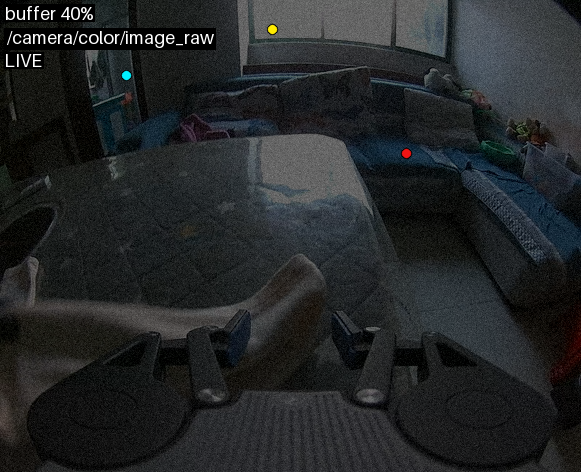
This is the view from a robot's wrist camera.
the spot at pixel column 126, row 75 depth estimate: 2.60 meters
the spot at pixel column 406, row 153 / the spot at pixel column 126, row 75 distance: 3.72 meters
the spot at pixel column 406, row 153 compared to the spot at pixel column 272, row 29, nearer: the spot at pixel column 406, row 153
